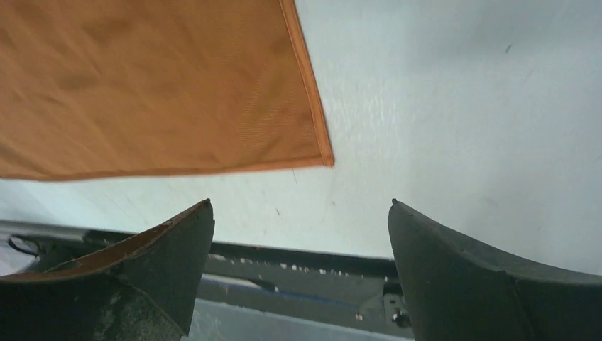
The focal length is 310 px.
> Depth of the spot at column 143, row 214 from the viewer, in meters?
Roughly 0.371 m from the viewpoint.
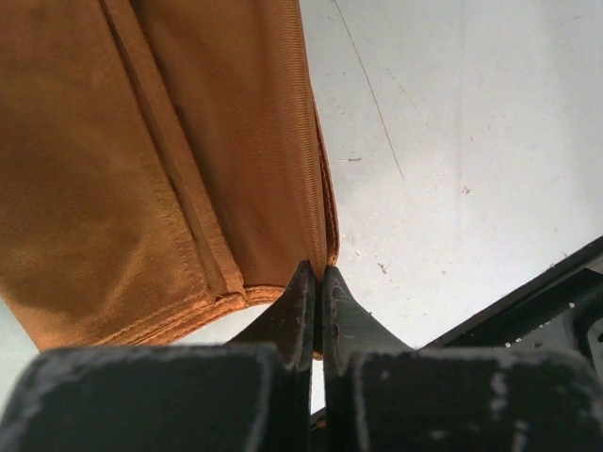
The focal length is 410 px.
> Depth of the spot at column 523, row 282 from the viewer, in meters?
Roughly 0.228 m from the viewpoint.
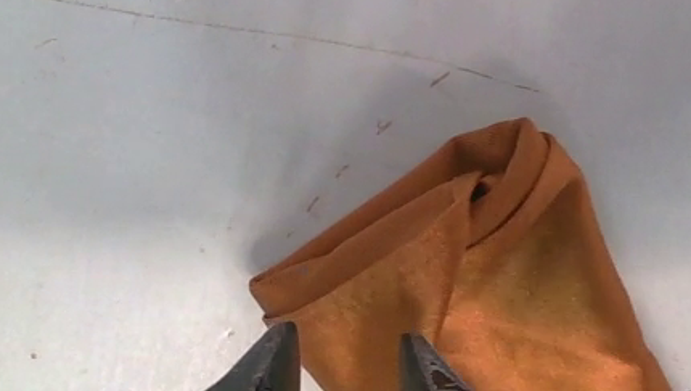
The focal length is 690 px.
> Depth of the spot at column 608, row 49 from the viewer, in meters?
Roughly 0.192 m from the viewpoint.
